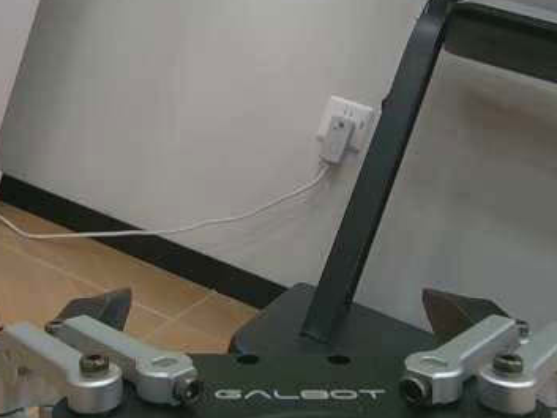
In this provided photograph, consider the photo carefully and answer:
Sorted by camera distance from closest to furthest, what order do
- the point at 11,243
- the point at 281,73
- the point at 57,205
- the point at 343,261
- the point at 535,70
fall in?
1. the point at 343,261
2. the point at 535,70
3. the point at 11,243
4. the point at 281,73
5. the point at 57,205

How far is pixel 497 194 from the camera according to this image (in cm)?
113.7

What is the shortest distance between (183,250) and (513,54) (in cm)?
71.1

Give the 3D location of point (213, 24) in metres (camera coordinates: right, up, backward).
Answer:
(-0.130, 0.372, -1.220)

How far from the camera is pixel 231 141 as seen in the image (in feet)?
4.036

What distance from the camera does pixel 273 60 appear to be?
3.939 feet

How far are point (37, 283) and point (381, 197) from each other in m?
0.546

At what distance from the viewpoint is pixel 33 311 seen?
86.4 cm

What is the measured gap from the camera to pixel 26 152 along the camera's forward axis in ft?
4.354

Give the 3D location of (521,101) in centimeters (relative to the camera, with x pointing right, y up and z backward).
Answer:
(43.4, 19.3, -111.6)

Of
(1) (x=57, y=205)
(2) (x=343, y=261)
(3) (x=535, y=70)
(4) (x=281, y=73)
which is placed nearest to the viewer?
(2) (x=343, y=261)

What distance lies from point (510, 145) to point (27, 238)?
0.907 meters

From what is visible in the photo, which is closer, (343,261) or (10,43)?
(343,261)

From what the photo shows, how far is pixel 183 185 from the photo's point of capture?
1257mm

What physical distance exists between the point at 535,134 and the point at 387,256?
1.126ft

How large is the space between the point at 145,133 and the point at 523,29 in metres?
0.752

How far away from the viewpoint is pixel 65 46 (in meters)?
1.290

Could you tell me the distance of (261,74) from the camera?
1.208 meters

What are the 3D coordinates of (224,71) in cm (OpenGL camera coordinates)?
(-10.8, 27.5, -122.2)

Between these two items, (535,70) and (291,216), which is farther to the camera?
(291,216)

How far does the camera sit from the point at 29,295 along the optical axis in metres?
0.909

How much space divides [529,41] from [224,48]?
23.19 inches

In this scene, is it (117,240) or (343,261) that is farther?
(117,240)
